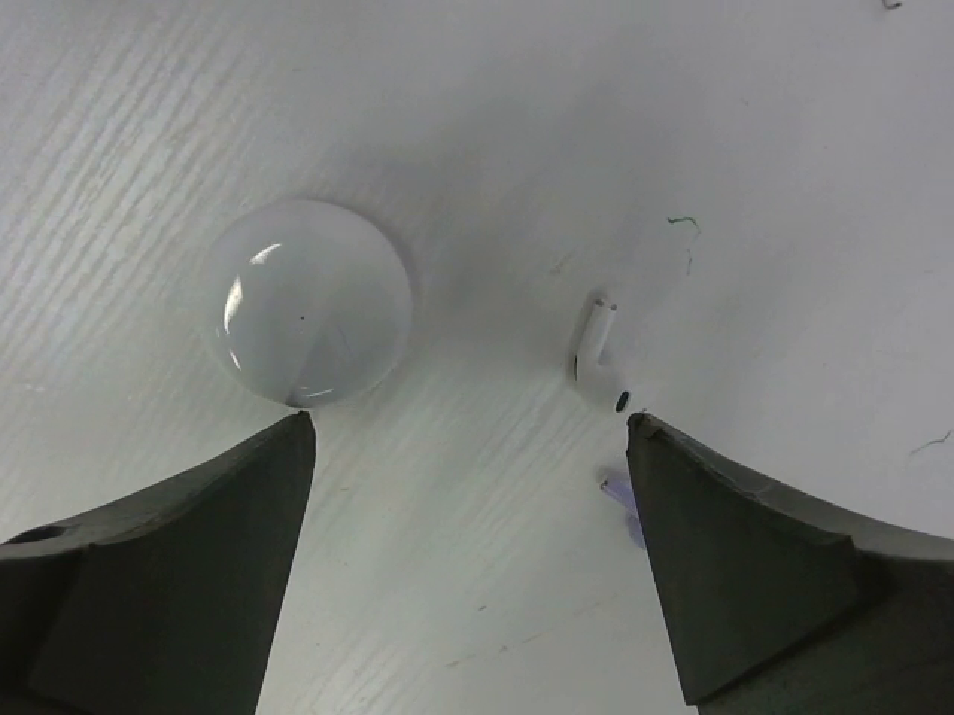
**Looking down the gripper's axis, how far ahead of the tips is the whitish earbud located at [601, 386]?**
0.019 m

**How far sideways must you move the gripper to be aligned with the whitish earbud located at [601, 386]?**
Right 0.038 m

